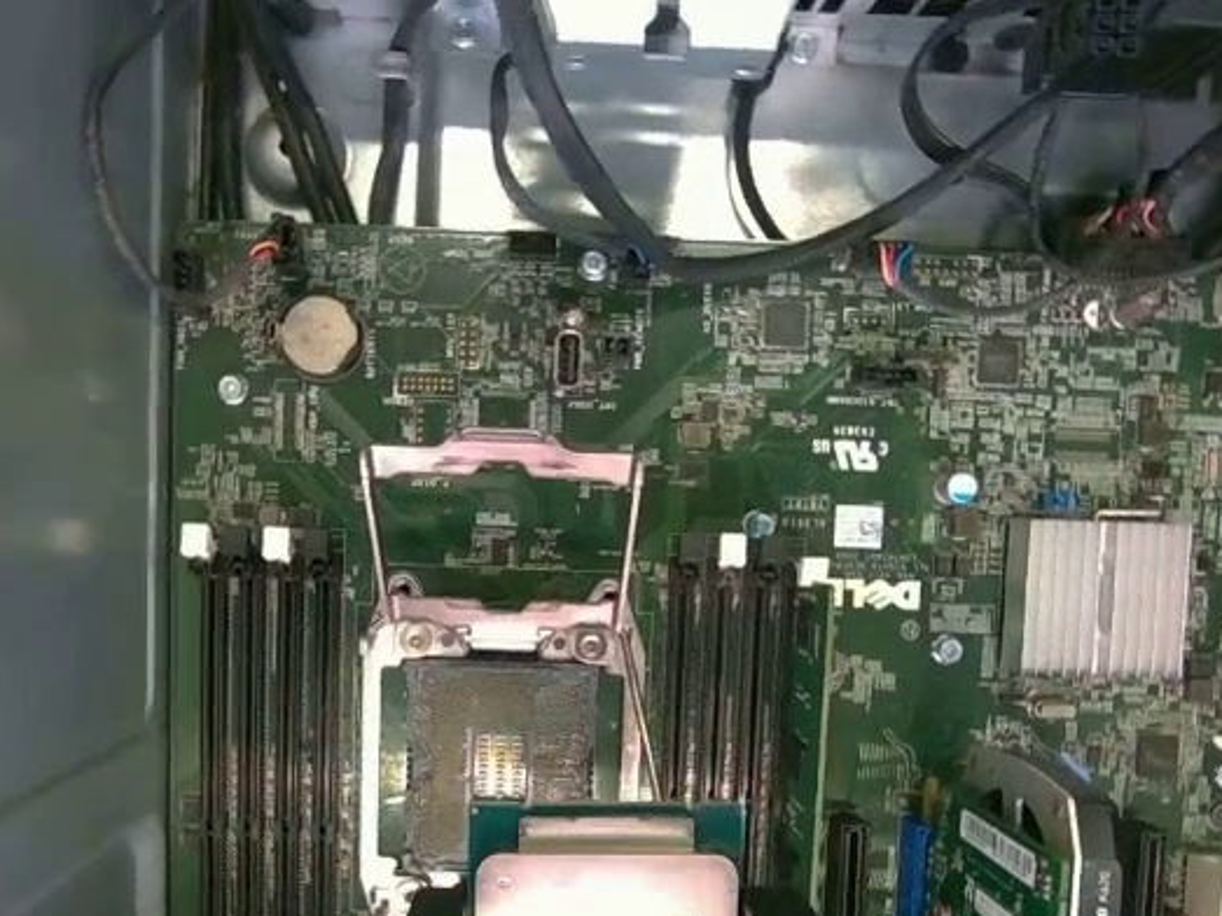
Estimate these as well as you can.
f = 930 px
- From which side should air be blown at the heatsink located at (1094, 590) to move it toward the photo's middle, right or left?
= right
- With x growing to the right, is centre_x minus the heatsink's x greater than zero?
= no
